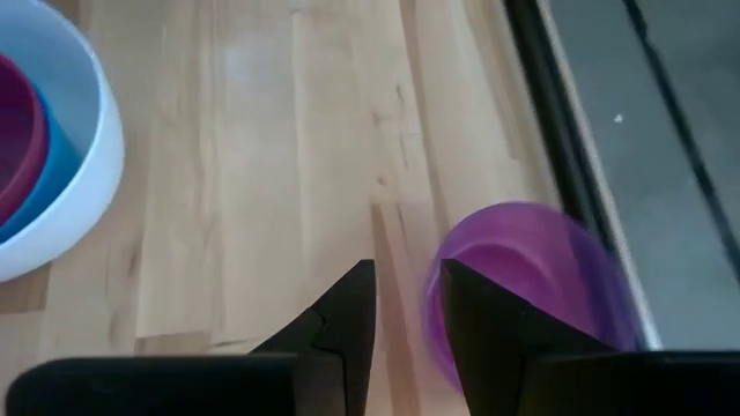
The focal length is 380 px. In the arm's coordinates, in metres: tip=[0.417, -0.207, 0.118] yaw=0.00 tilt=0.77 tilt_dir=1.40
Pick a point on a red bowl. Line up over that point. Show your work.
Red bowl: at (16, 97)
Going straight down, the gripper lands at: (358, 319)
Offset right in the image ~ -0.180 m
Offset up in the image ~ 0.096 m
Image right, in the arm's axes = (cos(yaw), sin(yaw)) = (cos(0.00), sin(0.00)) = (1.000, 0.000)
Image up, in the arm's axes = (-sin(yaw), cos(yaw)) = (0.000, 1.000)
Move = offset right * image right + offset up * image up = -0.180 * (1.000, 0.000) + 0.096 * (0.000, 1.000) = (-0.180, 0.096) m
Target = tip + move = (0.417, -0.207) + (-0.180, 0.096) = (0.237, -0.111) m
Distance to move = sqrt((-0.180)**2 + 0.096**2) = 0.204 m
Lined up to begin with (within 0.02 m)? 0.204 >= 0.02, so no
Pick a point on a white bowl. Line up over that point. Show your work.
White bowl: at (44, 44)
Going straight down, the gripper lands at: (358, 319)
Offset right in the image ~ -0.174 m
Offset up in the image ~ 0.126 m
Image right, in the arm's axes = (cos(yaw), sin(yaw)) = (cos(0.00), sin(0.00)) = (1.000, 0.000)
Image up, in the arm's axes = (-sin(yaw), cos(yaw)) = (0.000, 1.000)
Move = offset right * image right + offset up * image up = -0.174 * (1.000, 0.000) + 0.126 * (0.000, 1.000) = (-0.174, 0.126) m
Target = tip + move = (0.417, -0.207) + (-0.174, 0.126) = (0.243, -0.081) m
Distance to move = sqrt((-0.174)**2 + 0.126**2) = 0.215 m
Lined up to begin with (within 0.02 m)? 0.215 >= 0.02, so no
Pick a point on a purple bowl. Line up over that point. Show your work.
Purple bowl: at (517, 242)
Going straight down, the gripper lands at: (358, 319)
Offset right in the image ~ 0.106 m
Offset up in the image ~ 0.052 m
Image right, in the arm's axes = (cos(yaw), sin(yaw)) = (cos(0.00), sin(0.00)) = (1.000, 0.000)
Image up, in the arm's axes = (-sin(yaw), cos(yaw)) = (0.000, 1.000)
Move = offset right * image right + offset up * image up = 0.106 * (1.000, 0.000) + 0.052 * (0.000, 1.000) = (0.106, 0.052) m
Target = tip + move = (0.417, -0.207) + (0.106, 0.052) = (0.523, -0.155) m
Distance to move = sqrt(0.106**2 + 0.052**2) = 0.118 m
Lined up to begin with (within 0.02 m)? 0.118 >= 0.02, so no
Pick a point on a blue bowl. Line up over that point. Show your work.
Blue bowl: at (63, 162)
Going straight down, the gripper lands at: (358, 319)
Offset right in the image ~ -0.151 m
Offset up in the image ~ 0.064 m
Image right, in the arm's axes = (cos(yaw), sin(yaw)) = (cos(0.00), sin(0.00)) = (1.000, 0.000)
Image up, in the arm's axes = (-sin(yaw), cos(yaw)) = (0.000, 1.000)
Move = offset right * image right + offset up * image up = -0.151 * (1.000, 0.000) + 0.064 * (0.000, 1.000) = (-0.151, 0.064) m
Target = tip + move = (0.417, -0.207) + (-0.151, 0.064) = (0.266, -0.143) m
Distance to move = sqrt((-0.151)**2 + 0.064**2) = 0.164 m
Lined up to begin with (within 0.02 m)? 0.164 >= 0.02, so no
